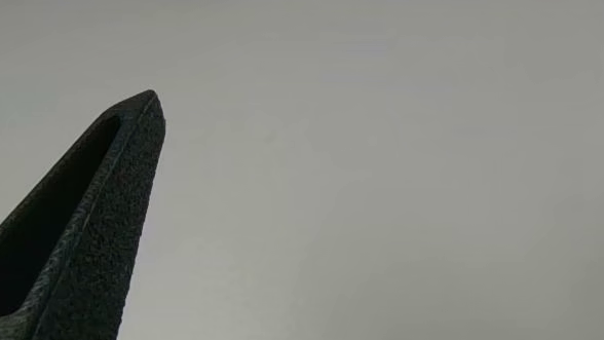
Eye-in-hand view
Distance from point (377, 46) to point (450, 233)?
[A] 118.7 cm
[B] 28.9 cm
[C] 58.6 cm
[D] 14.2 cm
[D] 14.2 cm
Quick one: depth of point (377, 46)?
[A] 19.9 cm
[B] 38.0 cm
[B] 38.0 cm
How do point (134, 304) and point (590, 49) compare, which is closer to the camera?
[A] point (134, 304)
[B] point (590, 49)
[A] point (134, 304)
